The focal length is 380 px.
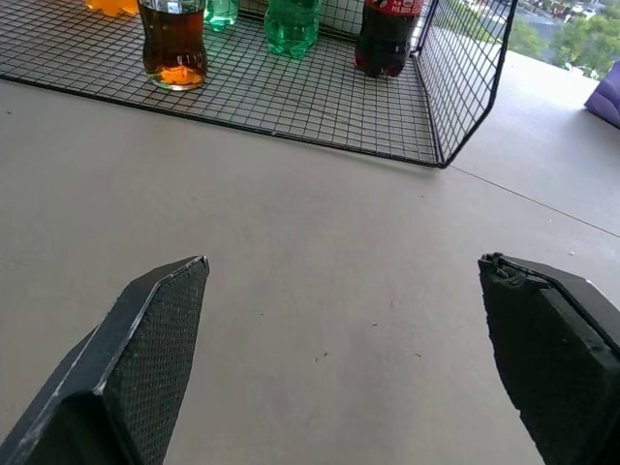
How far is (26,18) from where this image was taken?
37.5cm

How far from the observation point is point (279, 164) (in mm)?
283

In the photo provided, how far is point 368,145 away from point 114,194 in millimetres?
200

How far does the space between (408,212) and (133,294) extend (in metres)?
0.225

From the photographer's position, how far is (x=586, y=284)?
73mm

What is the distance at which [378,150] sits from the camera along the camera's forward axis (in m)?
0.322

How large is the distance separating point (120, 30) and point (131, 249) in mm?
311

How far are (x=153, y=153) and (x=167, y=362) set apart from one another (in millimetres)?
221

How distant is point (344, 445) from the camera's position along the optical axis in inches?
5.89

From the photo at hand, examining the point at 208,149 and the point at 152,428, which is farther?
the point at 208,149

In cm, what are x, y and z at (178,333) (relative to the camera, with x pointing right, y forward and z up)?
(-2.7, 8.1, -2.2)

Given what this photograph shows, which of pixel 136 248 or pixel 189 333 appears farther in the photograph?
pixel 136 248

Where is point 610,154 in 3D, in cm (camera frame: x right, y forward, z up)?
(32.3, 39.8, 8.1)

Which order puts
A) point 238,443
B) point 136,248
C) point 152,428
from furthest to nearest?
point 136,248 → point 238,443 → point 152,428

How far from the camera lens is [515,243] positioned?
0.267 metres

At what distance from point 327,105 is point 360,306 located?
0.230m

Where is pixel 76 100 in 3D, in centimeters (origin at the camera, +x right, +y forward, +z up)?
(-17.9, 29.5, 10.2)

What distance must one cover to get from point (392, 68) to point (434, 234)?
25.1 centimetres

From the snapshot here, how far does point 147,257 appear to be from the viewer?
0.657 feet

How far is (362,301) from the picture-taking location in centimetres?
20.6

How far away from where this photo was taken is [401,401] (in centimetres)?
16.7

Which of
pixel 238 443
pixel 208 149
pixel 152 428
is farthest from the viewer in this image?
pixel 208 149

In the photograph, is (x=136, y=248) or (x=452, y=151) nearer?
(x=136, y=248)
